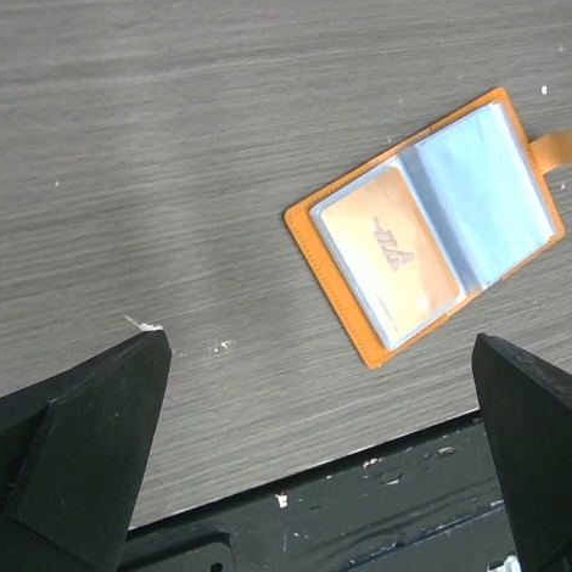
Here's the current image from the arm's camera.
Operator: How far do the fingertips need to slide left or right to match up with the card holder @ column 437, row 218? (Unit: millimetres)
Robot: Approximately 67 millimetres to the right.
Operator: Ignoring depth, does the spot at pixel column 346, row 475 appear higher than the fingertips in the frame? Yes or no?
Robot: No.
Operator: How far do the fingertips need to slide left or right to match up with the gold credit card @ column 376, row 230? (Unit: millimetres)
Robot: Approximately 30 millimetres to the right.
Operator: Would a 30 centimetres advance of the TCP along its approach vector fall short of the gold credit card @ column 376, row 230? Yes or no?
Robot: no
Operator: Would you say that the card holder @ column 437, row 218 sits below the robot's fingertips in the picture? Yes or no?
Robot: No.
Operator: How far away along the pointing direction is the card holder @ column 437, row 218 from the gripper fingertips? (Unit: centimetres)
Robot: Still 14.1 centimetres.
